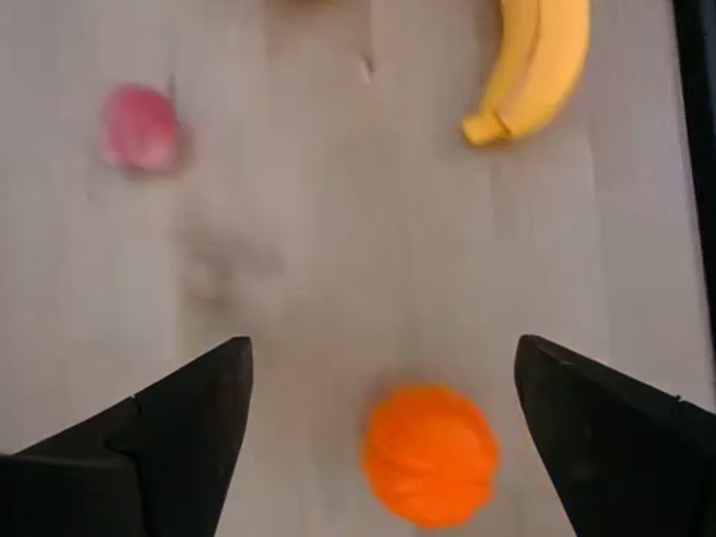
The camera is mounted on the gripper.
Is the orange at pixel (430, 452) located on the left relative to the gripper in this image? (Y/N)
N
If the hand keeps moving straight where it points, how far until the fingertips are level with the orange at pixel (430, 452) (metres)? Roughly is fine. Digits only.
0.04
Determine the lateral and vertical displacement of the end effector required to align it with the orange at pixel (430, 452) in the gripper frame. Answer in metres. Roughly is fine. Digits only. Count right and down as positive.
[0.02, 0.06]
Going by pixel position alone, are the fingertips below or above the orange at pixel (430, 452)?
above
